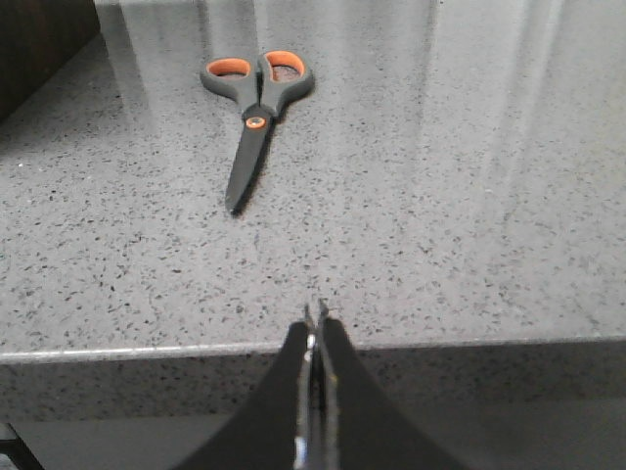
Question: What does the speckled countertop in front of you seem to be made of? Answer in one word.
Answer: Granite

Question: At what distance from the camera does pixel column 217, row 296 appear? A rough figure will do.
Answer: about 18cm

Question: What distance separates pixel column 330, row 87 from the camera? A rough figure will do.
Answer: about 34cm

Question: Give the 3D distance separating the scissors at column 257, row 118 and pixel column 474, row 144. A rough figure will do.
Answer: about 13cm

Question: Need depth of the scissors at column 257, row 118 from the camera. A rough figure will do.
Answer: about 28cm

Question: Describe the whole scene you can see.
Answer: A speckled grey stone countertop fills most of the view, with a closed pair of dark grey and orange scissors lying on it towards the upper left. Part of a dark brown object shows in the top left corner. The gripper is at the bottom, in front of the counter's edge.

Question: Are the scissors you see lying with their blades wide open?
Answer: No, the blades are closed.

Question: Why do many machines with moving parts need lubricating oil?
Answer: Oil reduces friction between moving parts, so they wear less and stay cooler.

